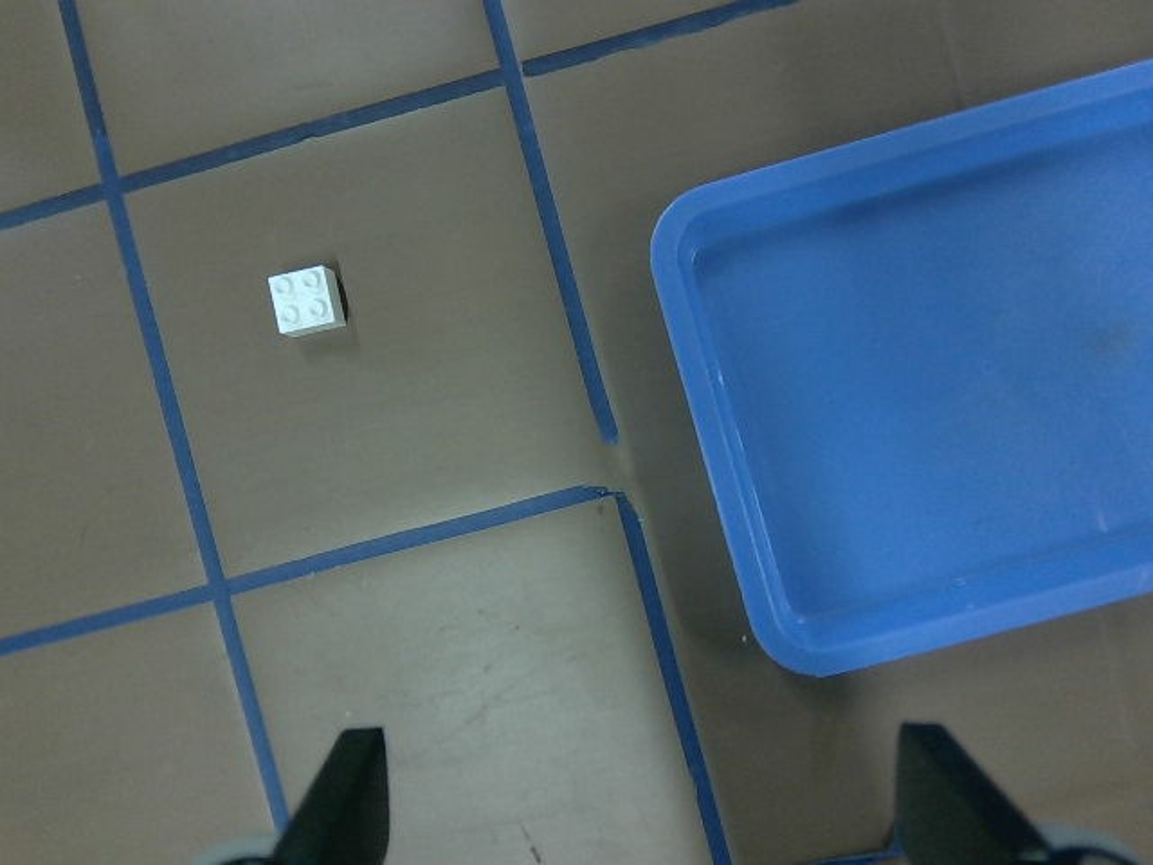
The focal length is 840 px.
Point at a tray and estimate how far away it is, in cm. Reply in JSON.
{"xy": [910, 310], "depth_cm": 46.4}
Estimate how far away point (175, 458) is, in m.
0.484
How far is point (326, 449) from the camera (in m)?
0.481
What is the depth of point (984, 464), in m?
0.463
